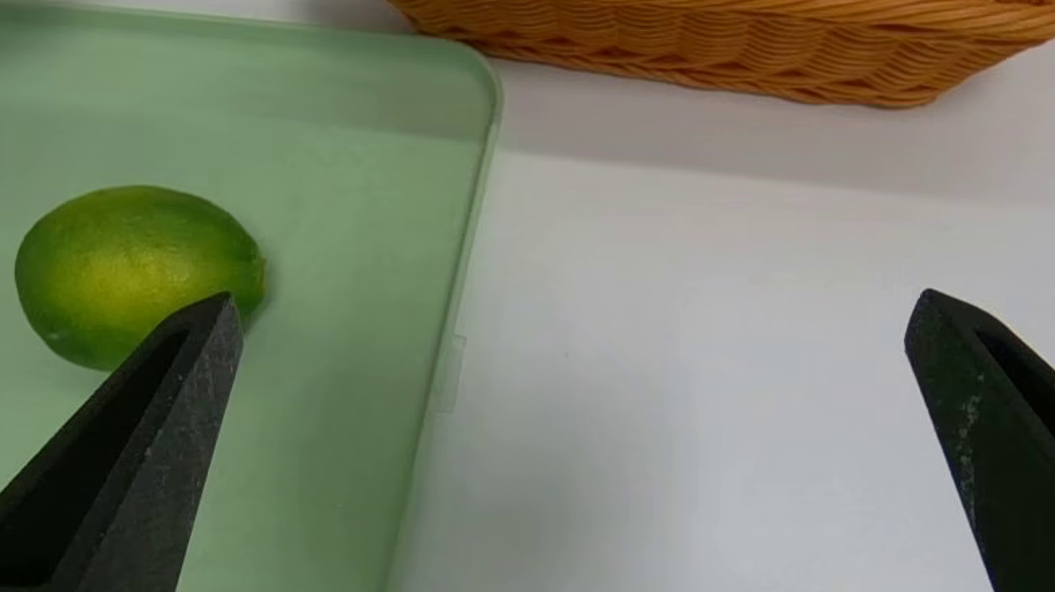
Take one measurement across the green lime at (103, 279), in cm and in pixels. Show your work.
Actual size ≈ 7.7 cm
Edges: (23, 309), (243, 228)
Size in the image = √((243 − 23)² + (309 − 228)²) = 234 px
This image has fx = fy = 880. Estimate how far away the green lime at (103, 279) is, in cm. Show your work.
Depth = focal length × actual size ÷ size in the image = 880 × 7.7 ÷ 234 = 29.0 cm
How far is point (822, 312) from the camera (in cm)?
32.5
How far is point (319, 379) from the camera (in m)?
0.33
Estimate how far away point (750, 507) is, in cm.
29.9
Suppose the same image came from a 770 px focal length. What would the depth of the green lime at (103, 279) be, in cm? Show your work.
Depth = focal length × actual size ÷ size in the image = 770 × 7.7 ÷ 234 = 25.3 cm
